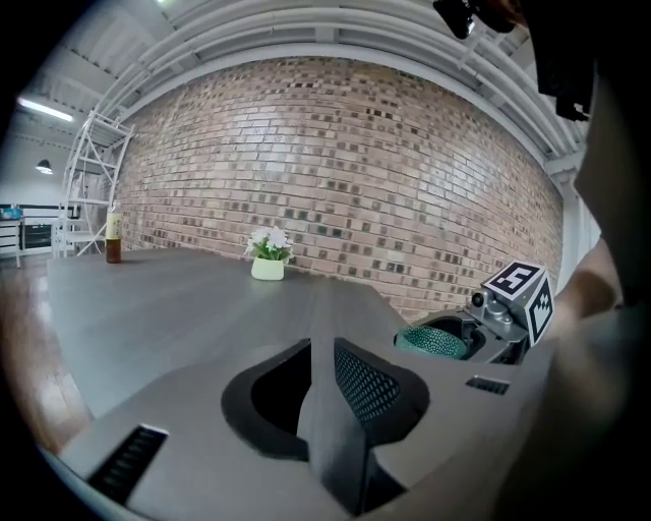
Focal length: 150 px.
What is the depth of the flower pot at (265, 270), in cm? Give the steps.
Actual span ≈ 11.3 cm
Opposite edges: (252, 267), (283, 271)
Span in the image = √((283 - 252)² + (271 - 267)²) = 31 px
Distance = focal length · actual span / span in the image = 150 · 11.3 / 31 = 54.7 cm
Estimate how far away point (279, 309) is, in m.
0.352
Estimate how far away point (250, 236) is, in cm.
77.7
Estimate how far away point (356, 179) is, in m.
0.731
